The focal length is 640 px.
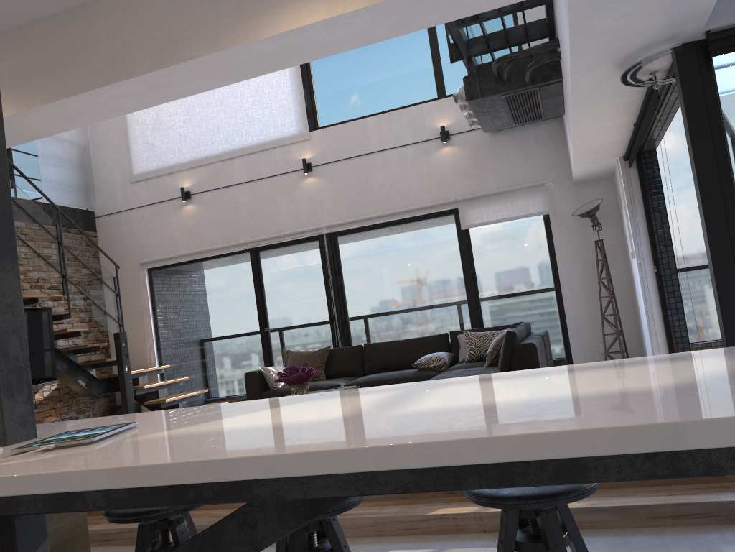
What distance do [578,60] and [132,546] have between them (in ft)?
11.9

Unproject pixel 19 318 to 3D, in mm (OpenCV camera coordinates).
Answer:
(-901, 83, 1649)

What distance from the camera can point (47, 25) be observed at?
10.7 ft

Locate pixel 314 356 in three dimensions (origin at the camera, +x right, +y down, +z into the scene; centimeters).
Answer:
(-59, 77, 697)

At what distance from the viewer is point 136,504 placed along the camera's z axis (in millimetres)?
1014

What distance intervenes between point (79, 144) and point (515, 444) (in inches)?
353

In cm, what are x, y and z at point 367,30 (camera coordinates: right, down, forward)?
(0, -118, 294)

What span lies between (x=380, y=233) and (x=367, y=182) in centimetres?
61

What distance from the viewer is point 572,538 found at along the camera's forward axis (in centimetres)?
165

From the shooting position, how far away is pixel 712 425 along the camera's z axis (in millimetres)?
752

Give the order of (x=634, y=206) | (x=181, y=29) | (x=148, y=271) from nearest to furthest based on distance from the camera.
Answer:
(x=181, y=29) < (x=634, y=206) < (x=148, y=271)

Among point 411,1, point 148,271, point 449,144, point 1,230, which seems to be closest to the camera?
point 1,230

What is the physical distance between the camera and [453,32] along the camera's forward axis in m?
4.41

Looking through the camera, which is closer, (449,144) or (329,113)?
(449,144)

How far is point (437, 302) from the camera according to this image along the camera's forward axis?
7.28m

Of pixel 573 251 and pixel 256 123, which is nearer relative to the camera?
pixel 573 251

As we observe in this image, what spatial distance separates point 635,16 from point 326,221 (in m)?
5.13

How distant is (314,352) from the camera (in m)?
7.00

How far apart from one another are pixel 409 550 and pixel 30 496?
7.43 ft

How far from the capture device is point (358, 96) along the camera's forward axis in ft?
25.0

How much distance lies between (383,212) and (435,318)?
1.36m

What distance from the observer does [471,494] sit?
1.61 metres

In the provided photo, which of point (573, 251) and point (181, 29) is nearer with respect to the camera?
point (181, 29)
